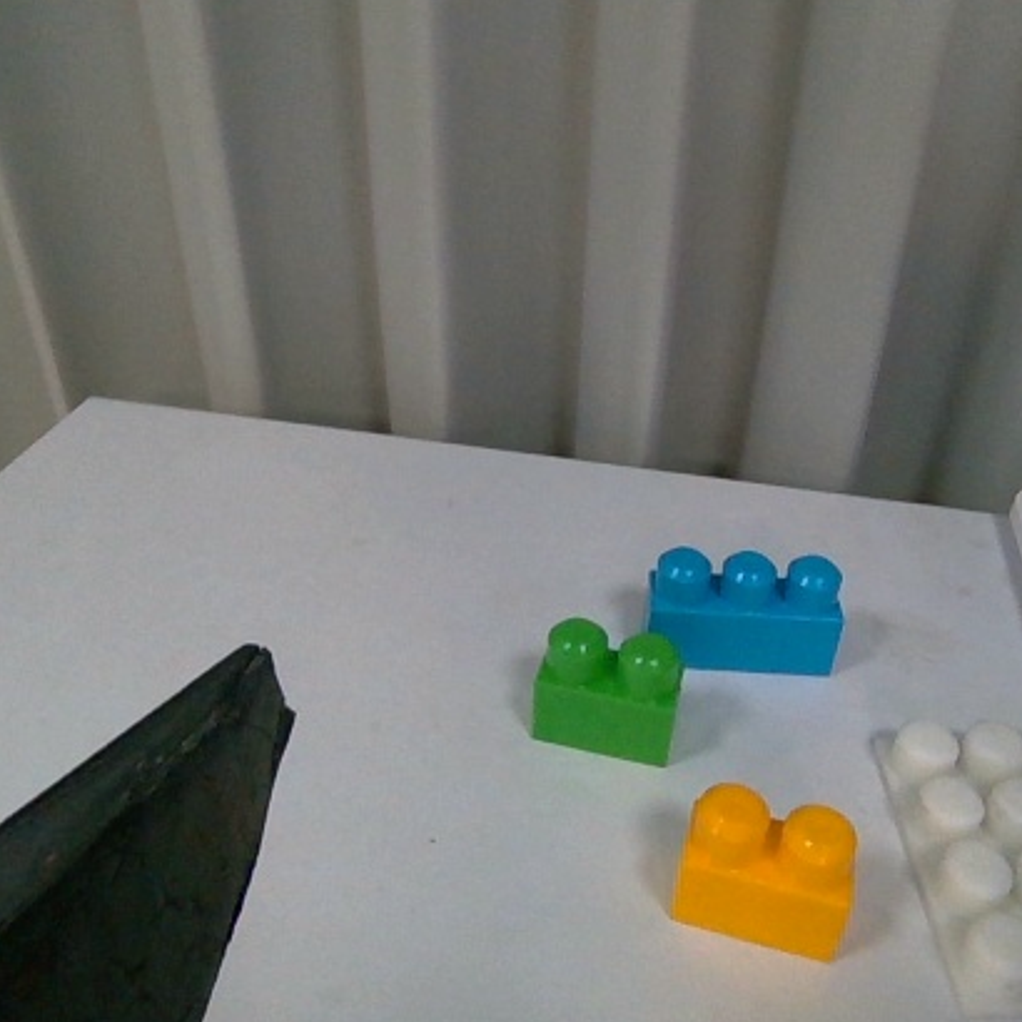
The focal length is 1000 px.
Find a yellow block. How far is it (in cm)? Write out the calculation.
Position in the image: (766, 871)
Edges: (685, 849), (854, 891)
Apparent size = sqrt((854 - 685)^2 + (891 - 849)^2) = 174 px
Actual size: about 6.3 cm
Distance = focal length * actual size / apparent size = 1000 * 6.3 / 174 = 36.2 cm
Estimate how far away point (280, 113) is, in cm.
63.4
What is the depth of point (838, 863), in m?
0.350
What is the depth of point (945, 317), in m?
0.659
